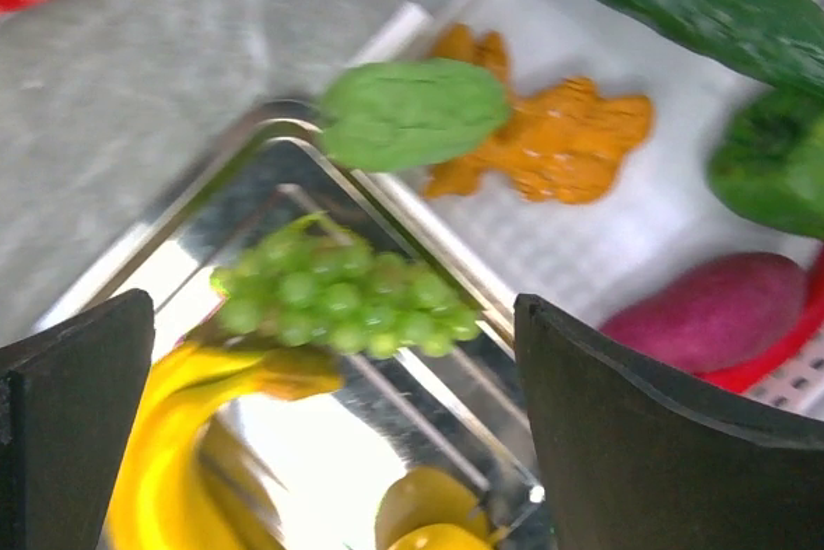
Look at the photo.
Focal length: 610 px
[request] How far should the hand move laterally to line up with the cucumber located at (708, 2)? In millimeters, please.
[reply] right by 174
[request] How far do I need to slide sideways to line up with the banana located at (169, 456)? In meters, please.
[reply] left by 0.08
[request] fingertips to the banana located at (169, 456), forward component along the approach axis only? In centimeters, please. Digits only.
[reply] 2
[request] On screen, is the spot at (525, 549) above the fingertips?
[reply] no
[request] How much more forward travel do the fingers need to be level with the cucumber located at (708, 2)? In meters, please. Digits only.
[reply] 0.19
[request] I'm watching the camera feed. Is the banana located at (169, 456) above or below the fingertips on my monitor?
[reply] below
